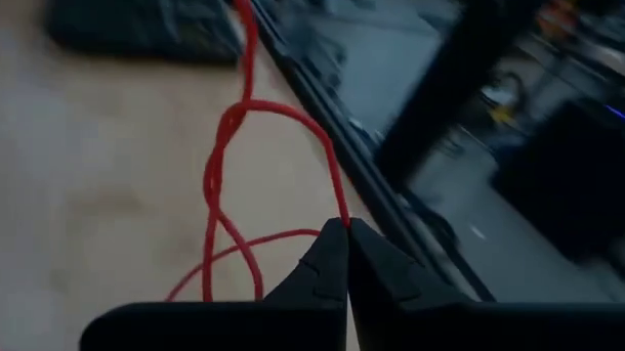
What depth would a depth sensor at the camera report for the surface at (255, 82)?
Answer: 14.6 inches
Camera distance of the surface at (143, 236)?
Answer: 8.2 inches
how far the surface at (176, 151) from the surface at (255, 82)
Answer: 5.7 inches
